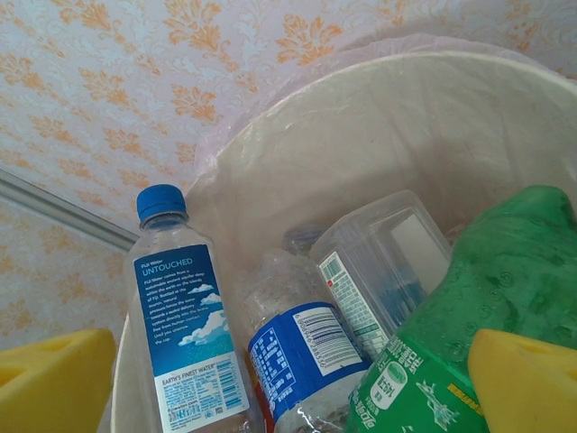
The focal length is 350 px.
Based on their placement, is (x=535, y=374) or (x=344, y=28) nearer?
(x=535, y=374)

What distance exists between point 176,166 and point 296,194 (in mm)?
253

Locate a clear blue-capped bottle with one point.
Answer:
(185, 307)

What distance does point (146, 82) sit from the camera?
1.152 ft

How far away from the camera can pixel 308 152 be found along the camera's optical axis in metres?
0.268

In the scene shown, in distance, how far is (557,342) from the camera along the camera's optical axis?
0.310 feet

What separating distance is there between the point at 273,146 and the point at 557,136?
6.68 inches

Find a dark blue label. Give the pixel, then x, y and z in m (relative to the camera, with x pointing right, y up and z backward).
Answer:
(302,352), at (0.005, -0.065, -0.166)

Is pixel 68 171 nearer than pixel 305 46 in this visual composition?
No

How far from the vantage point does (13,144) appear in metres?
0.499

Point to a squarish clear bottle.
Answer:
[379,262]

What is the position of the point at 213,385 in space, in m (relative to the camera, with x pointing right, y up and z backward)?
(-0.039, -0.086, -0.175)

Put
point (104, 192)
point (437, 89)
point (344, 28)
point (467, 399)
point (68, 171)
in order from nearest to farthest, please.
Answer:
point (467, 399) → point (437, 89) → point (344, 28) → point (68, 171) → point (104, 192)

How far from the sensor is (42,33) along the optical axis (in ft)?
1.045

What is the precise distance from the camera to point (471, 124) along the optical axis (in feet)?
0.652

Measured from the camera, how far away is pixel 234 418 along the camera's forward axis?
0.174 m

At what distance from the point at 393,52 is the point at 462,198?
134 millimetres

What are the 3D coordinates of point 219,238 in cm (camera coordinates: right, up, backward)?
(-5.6, -1.9, -27.4)

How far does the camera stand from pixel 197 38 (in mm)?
297

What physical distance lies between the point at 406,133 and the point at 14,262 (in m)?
0.657
